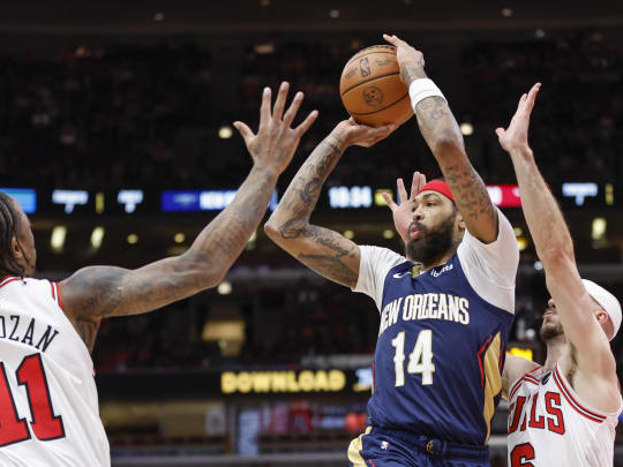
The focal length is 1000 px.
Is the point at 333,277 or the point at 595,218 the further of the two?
the point at 595,218

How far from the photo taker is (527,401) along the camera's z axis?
4.70 metres

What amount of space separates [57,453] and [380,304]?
2.10 meters

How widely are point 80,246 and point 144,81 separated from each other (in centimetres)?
470

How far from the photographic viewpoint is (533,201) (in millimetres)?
4186

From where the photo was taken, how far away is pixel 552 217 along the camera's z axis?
13.9 ft

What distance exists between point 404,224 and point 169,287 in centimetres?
215

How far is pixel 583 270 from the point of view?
24.9m

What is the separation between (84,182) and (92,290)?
19.9 metres

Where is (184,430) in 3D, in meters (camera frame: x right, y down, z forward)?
(-3.06, 4.74, 23.97)

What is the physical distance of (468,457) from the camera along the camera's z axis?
415 centimetres

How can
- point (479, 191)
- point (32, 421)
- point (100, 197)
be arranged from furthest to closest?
point (100, 197) > point (479, 191) > point (32, 421)

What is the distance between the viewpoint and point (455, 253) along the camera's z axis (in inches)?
185

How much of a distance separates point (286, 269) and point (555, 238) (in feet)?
68.9

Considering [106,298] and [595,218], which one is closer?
[106,298]

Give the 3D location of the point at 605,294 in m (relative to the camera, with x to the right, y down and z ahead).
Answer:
(1.49, 0.31, 5.04)

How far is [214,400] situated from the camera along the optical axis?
22.9 m

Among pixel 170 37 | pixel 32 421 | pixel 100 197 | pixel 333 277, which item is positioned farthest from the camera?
pixel 170 37

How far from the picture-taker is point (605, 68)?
25890 millimetres

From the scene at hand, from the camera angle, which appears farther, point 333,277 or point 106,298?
point 333,277

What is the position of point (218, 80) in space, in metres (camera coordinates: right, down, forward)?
(-2.60, -4.29, 27.87)

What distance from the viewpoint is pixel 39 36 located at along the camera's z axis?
28.2 m

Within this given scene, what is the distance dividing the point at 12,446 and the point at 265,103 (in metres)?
1.47
